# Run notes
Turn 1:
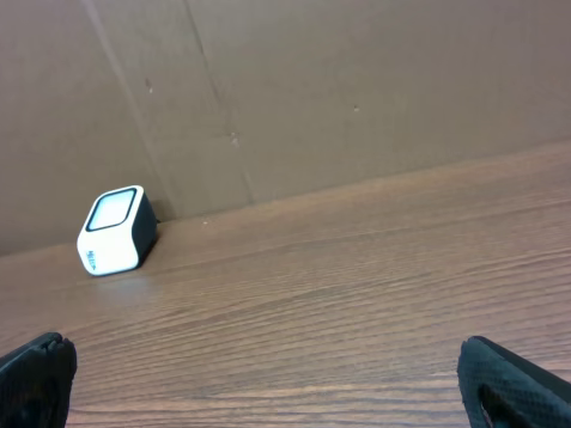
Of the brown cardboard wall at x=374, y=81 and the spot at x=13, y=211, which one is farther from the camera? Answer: the spot at x=13, y=211
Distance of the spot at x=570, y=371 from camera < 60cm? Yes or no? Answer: yes
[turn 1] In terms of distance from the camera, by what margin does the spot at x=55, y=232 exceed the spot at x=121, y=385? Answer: 39.5cm
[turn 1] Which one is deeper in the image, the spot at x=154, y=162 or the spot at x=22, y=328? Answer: the spot at x=154, y=162
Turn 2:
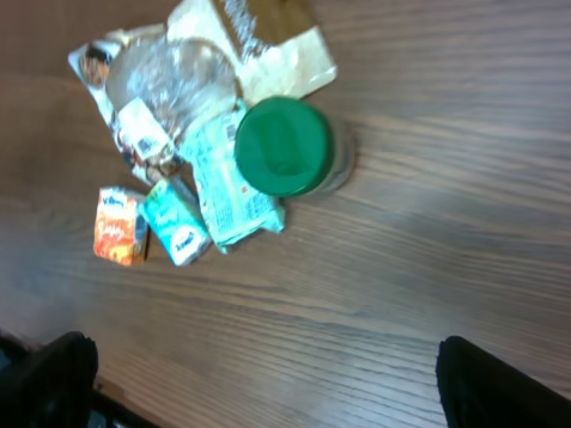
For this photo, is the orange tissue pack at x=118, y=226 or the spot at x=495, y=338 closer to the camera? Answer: the spot at x=495, y=338
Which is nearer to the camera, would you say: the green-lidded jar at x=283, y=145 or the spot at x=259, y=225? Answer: the green-lidded jar at x=283, y=145
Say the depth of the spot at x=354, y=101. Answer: 31.5cm
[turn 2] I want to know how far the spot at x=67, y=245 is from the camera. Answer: 47.1cm
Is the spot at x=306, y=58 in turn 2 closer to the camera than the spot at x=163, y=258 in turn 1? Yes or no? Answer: yes
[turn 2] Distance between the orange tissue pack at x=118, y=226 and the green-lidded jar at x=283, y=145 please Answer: 23.2cm
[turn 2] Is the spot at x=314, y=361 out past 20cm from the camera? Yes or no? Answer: yes
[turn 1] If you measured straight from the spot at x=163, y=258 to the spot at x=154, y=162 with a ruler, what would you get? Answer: 18.0cm
